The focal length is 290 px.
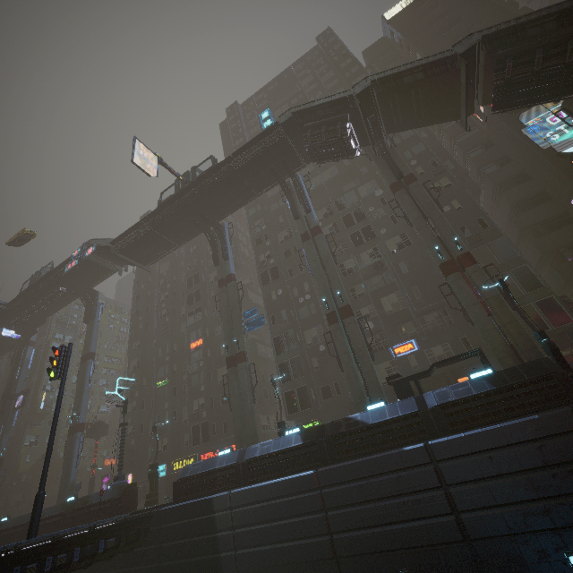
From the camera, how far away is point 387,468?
14.0 metres

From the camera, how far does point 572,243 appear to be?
2512cm

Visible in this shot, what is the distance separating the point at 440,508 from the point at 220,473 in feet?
42.6

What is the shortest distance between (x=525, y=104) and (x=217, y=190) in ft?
85.8

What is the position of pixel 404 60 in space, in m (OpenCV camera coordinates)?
(17.99, -34.55, 43.78)

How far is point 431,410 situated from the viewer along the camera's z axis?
47.5 ft

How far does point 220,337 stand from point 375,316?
20.2m

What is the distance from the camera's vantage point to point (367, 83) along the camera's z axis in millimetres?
23109

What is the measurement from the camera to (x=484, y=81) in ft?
68.1

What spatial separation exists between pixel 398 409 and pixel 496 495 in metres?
4.90

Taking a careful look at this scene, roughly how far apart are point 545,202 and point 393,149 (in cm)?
1520

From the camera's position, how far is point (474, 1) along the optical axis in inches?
1467

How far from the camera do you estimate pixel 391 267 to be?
29812mm

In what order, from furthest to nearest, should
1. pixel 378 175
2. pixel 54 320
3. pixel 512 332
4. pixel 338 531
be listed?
pixel 54 320 > pixel 378 175 > pixel 512 332 > pixel 338 531

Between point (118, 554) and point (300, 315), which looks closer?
point (118, 554)

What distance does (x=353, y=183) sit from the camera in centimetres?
3878

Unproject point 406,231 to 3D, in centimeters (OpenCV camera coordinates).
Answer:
(1283, -586, 3052)

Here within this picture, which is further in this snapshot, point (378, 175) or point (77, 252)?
point (77, 252)

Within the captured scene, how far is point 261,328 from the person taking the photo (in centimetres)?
4600

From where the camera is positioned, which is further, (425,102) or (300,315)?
(300,315)

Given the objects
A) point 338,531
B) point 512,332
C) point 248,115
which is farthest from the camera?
point 248,115

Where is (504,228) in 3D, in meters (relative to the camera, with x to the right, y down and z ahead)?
(24.75, -6.56, 32.53)

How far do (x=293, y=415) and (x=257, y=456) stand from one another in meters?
9.60
